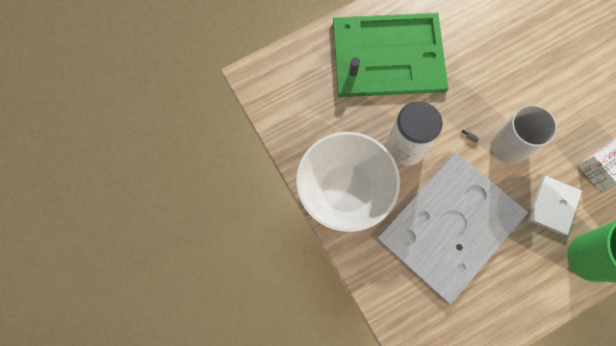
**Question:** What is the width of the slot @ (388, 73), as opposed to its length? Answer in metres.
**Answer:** approx. 0.029 m

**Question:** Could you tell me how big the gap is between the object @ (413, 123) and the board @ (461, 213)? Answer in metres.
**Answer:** approx. 0.034 m

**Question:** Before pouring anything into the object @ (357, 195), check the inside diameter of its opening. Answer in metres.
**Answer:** approx. 0.149 m

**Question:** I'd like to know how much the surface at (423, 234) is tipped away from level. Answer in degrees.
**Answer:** approx. 0 degrees

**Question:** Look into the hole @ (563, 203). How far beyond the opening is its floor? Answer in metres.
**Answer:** approx. 0.004 m

